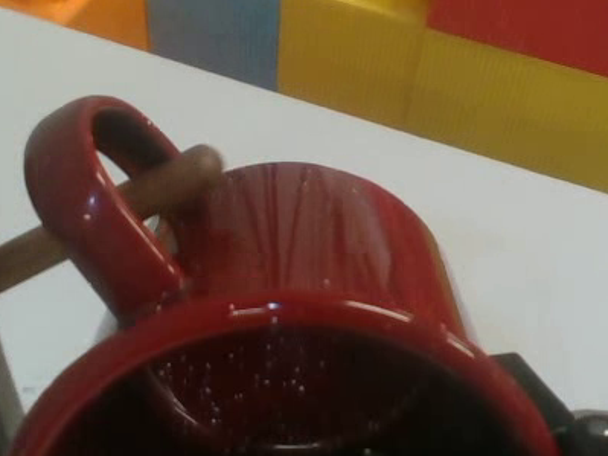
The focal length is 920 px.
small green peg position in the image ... Not in this picture.
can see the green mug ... NO.
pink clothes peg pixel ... Not in the image.
